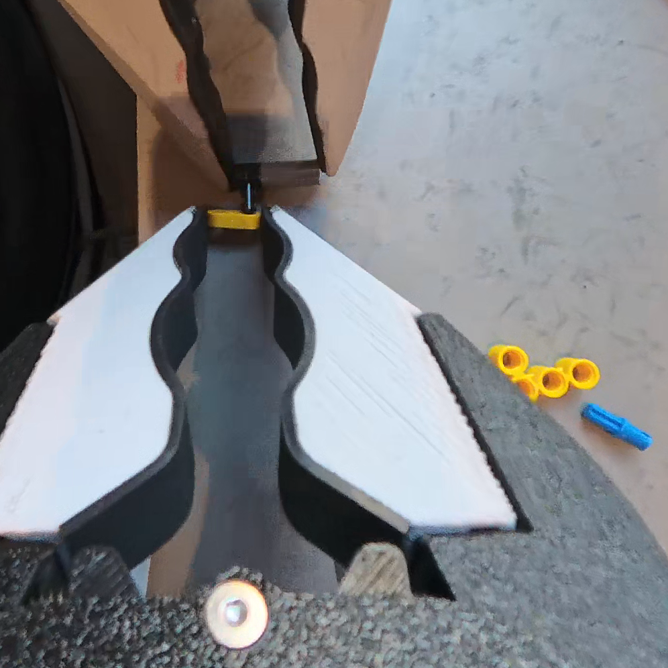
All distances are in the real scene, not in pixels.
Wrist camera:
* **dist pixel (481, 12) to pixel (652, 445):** 5.1 in.
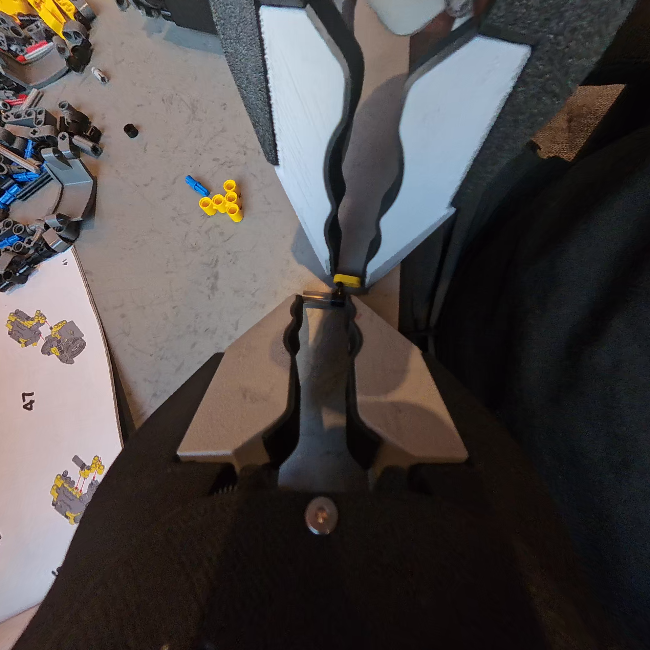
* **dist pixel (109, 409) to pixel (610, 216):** 10.6 in.
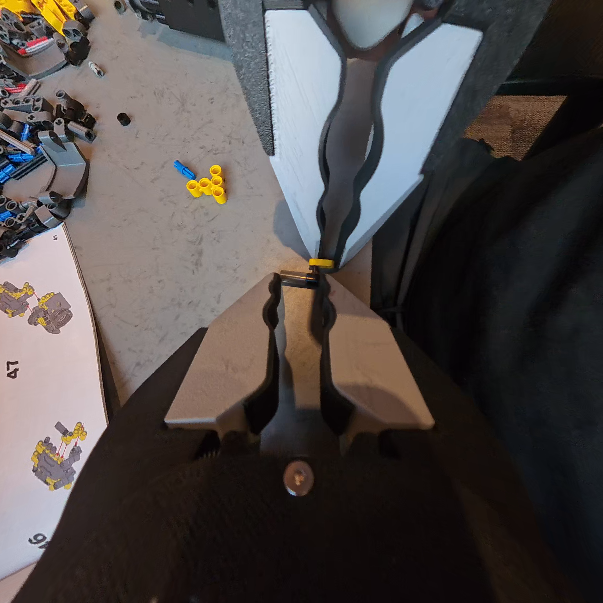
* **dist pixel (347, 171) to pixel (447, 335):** 5.2 in.
